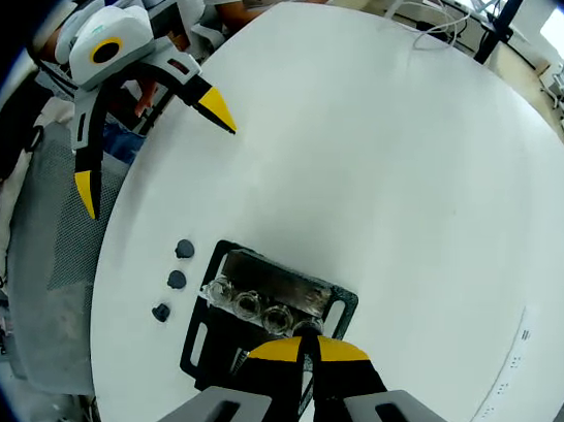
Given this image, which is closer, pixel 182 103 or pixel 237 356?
pixel 237 356

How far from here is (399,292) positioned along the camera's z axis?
168mm

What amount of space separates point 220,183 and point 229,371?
181 mm

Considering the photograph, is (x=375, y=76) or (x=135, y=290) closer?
(x=135, y=290)

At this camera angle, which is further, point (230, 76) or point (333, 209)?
point (230, 76)

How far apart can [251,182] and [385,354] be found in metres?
0.21

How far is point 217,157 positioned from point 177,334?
0.20 m

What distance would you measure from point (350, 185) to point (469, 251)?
0.15 meters

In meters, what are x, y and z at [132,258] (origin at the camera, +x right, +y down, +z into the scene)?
(-0.181, 0.051, 0.214)

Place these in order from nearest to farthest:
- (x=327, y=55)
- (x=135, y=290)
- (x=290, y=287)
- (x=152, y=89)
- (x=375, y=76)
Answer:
1. (x=290, y=287)
2. (x=152, y=89)
3. (x=135, y=290)
4. (x=375, y=76)
5. (x=327, y=55)

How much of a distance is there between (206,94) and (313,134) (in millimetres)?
116

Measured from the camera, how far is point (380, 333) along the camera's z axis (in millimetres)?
160

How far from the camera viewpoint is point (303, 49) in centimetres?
26.4

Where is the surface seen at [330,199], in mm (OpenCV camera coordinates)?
(44, -11, 198)

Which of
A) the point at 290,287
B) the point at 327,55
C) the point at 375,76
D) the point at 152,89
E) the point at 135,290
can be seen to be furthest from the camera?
the point at 327,55

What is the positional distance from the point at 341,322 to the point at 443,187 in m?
0.17

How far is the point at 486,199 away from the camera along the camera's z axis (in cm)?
17.4

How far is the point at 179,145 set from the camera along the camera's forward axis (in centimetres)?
24.1

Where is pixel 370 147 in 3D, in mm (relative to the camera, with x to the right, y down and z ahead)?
(90, -68, 207)

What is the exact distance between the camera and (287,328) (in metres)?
0.13

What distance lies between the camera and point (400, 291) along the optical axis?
0.550 ft

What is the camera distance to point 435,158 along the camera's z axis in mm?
195

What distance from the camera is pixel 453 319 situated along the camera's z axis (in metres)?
0.15
